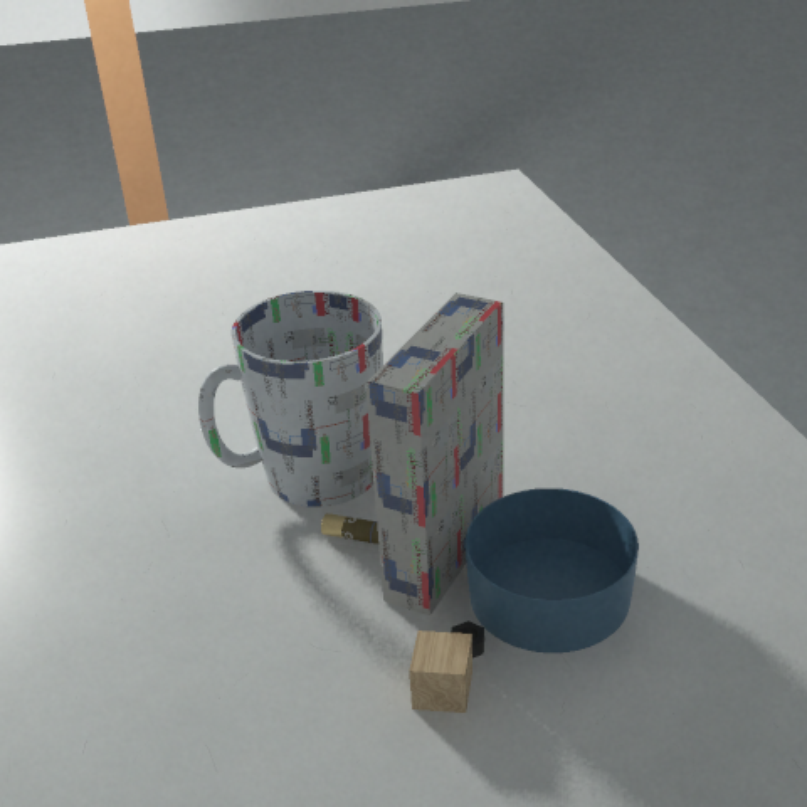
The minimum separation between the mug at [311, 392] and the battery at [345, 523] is 2.0 centimetres.
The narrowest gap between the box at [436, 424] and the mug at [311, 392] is 5.4 centimetres.
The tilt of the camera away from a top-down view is 57°.
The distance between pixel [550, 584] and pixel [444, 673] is 11.7 centimetres.
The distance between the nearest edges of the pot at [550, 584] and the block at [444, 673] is 2.8 centimetres.
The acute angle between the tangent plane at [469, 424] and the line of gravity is 0°.
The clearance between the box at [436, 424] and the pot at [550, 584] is 0.8 centimetres.
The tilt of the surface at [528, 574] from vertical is 90°.
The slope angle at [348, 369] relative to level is 88°.
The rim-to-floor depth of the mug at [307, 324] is 11.3 centimetres.
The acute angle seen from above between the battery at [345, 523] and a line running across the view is 19°.
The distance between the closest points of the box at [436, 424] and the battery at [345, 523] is 1.6 centimetres.
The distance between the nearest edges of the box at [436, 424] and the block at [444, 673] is 4.2 centimetres.
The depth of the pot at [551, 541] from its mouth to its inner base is 3.9 centimetres.
